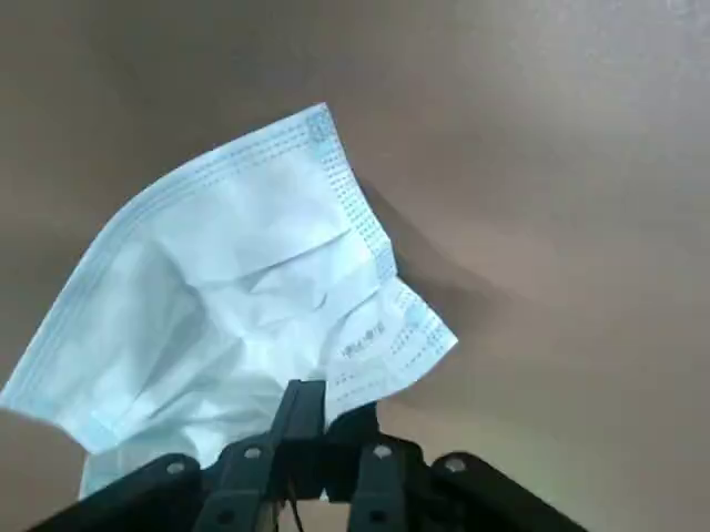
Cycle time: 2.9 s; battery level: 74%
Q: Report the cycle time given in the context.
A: 2.9 s
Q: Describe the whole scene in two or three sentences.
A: A crumpled, pale blue and white disposable face mask is seen close up against a plain brownish surface. Black gripper parts with visible screws reach in from the bottom edge of the photo. The mask casts a soft shadow to its right.
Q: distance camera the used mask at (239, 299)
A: About 0.16 meters
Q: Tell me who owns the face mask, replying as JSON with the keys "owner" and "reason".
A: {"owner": null, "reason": "I can't tell who owns it from the photo."}
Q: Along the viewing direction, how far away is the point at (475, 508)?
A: About 0.09 meters
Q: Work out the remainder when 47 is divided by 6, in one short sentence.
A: The remainder is 5.
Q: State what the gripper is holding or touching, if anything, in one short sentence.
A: The gripper appears to be holding a disposable face mask.
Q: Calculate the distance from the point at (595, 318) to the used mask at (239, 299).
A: About 0.14 meters
